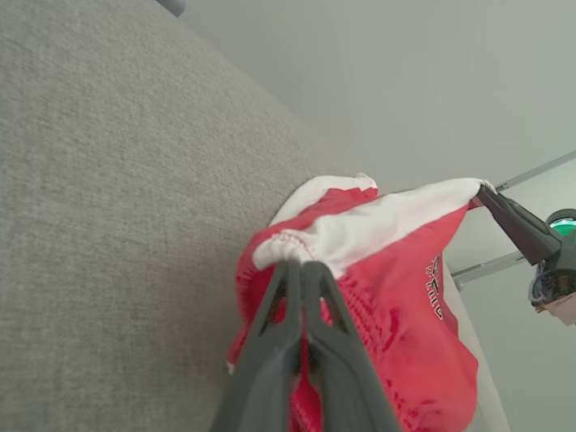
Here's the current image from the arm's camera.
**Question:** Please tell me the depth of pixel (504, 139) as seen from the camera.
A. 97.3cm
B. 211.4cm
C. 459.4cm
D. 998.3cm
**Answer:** A

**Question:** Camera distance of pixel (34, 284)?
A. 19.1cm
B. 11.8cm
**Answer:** B

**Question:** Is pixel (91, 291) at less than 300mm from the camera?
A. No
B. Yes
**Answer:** B

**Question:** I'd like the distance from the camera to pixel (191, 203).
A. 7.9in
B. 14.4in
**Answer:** A

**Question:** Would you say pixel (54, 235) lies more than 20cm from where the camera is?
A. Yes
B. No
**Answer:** B

